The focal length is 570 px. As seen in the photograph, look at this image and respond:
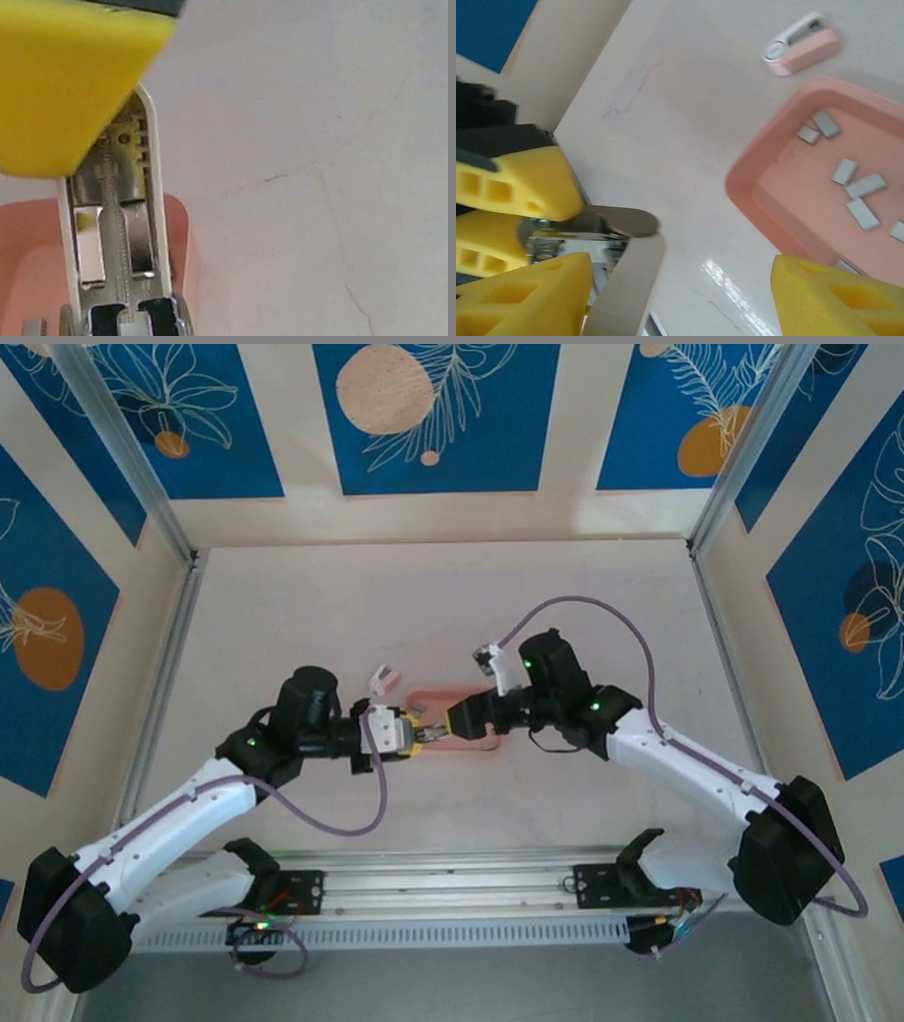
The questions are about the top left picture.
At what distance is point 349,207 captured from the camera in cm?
31.2

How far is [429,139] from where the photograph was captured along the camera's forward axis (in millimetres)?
326

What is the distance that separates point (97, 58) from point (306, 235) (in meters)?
0.25

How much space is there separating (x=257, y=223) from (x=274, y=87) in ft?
0.32

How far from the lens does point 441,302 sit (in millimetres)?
274

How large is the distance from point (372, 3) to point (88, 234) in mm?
353

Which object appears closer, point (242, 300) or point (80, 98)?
point (80, 98)

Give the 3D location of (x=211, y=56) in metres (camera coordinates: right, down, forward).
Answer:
(-0.010, -0.077, 0.402)

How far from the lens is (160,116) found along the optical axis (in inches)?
15.00

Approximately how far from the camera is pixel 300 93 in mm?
364

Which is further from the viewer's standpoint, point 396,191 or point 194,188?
point 194,188

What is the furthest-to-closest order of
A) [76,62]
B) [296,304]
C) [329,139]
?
1. [329,139]
2. [296,304]
3. [76,62]

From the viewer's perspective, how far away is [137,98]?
0.272 feet

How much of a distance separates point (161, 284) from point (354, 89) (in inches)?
11.56

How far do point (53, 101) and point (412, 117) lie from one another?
293 millimetres

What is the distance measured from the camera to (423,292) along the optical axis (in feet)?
0.91

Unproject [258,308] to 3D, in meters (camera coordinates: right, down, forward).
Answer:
(0.017, 0.071, 0.290)

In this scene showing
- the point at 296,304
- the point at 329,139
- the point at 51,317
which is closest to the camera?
the point at 296,304

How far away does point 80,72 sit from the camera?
0.223 ft

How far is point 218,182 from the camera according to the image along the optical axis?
0.34 metres

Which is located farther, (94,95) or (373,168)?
(373,168)

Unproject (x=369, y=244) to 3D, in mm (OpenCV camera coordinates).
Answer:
(72, 39, 298)
